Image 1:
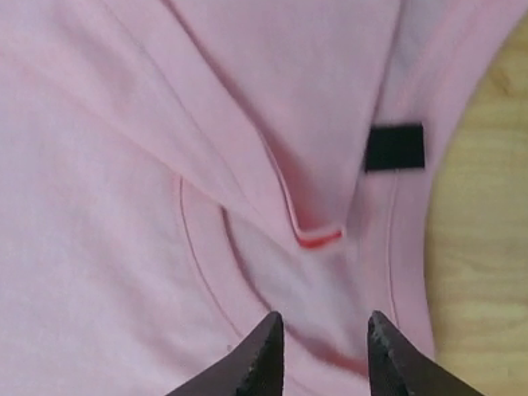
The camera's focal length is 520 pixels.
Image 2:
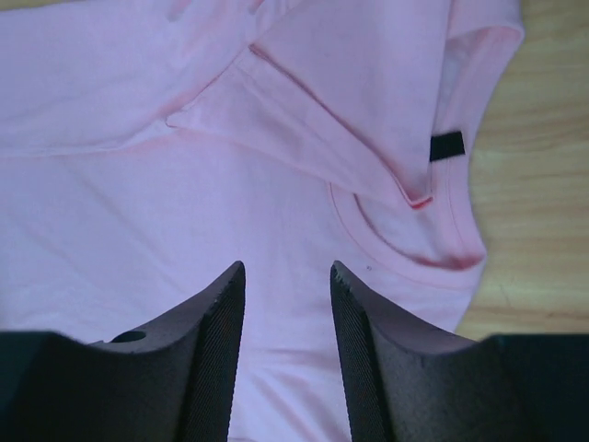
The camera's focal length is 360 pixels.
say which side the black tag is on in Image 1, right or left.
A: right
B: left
A
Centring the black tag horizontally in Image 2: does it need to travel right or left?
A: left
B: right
A
